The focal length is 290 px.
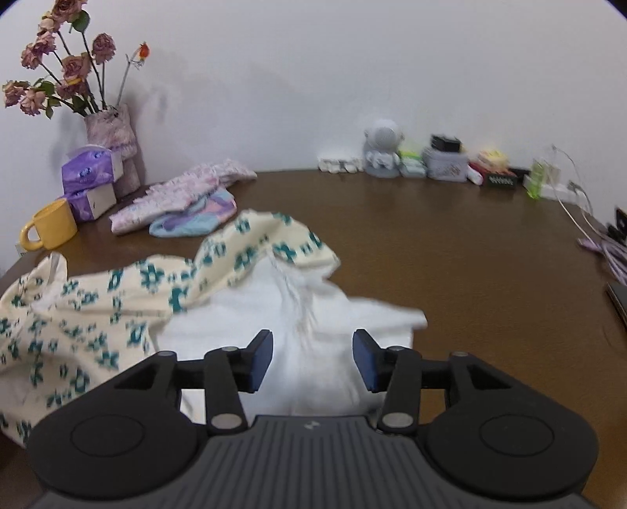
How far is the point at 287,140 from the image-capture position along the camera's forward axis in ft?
2.19

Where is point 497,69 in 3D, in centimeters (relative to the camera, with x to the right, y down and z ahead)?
(47.0, -50.2, 51.3)

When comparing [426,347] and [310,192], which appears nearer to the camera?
[426,347]

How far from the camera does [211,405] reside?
2.45 inches

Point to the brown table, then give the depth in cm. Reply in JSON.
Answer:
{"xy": [470, 251], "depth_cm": 36.8}

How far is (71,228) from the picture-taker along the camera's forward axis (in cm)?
46.5

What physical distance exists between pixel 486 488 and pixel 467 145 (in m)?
0.80

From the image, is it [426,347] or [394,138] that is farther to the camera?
[394,138]

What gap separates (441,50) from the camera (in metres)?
0.51

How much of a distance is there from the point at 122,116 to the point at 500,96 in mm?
962

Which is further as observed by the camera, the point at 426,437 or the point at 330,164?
the point at 330,164

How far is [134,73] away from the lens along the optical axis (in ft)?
1.78

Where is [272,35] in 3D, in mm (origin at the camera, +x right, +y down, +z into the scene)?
(-94, -528, 518)

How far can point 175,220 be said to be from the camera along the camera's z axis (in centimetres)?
43.5

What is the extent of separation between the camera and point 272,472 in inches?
1.64

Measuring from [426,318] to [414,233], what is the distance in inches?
6.90

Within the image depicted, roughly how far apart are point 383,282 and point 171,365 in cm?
26.9

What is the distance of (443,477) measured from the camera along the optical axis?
0.128 ft
